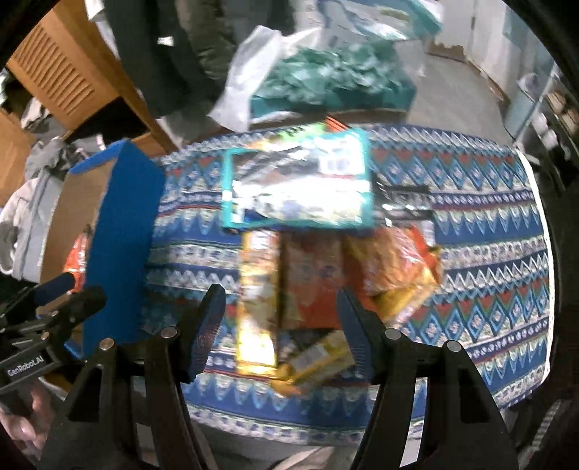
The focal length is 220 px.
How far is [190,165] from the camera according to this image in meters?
0.315

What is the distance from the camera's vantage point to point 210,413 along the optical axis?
18.8cm

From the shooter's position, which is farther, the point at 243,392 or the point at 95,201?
the point at 95,201

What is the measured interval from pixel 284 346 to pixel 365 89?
411 mm

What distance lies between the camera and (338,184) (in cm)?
18.8

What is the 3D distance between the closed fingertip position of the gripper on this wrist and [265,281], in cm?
9.4

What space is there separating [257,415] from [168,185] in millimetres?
362

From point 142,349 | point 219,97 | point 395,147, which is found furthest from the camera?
point 219,97

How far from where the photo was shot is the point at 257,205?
22.0cm

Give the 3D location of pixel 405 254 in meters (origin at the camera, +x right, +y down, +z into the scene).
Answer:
(0.109, 0.018, 0.172)

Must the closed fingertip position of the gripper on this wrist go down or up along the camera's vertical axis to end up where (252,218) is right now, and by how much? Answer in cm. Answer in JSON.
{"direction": "up", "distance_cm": 5.3}

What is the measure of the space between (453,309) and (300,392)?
0.646ft

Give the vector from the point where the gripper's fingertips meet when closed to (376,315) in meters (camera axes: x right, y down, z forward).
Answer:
(0.040, -0.001, -0.044)

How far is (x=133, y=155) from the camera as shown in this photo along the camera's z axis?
261mm

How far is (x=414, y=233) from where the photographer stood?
18.2 centimetres

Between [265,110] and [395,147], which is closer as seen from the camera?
[395,147]

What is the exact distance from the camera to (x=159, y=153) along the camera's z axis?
76.6 cm

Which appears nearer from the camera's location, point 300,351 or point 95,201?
point 300,351

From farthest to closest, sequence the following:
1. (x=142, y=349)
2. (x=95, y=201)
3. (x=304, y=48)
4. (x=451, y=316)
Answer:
1. (x=95, y=201)
2. (x=304, y=48)
3. (x=451, y=316)
4. (x=142, y=349)

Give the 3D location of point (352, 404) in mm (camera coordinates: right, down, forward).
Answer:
(74, 176, 173)

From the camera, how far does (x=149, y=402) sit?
41 mm

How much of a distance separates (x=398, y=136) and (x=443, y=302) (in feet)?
0.742

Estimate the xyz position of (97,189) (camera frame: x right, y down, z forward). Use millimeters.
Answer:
(-414, -101, 372)

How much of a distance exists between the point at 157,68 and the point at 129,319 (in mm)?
537

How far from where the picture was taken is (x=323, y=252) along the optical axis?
221mm

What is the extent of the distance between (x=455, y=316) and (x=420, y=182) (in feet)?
0.587

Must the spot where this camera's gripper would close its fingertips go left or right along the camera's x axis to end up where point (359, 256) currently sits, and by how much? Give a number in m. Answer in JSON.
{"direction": "right", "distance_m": 0.071}
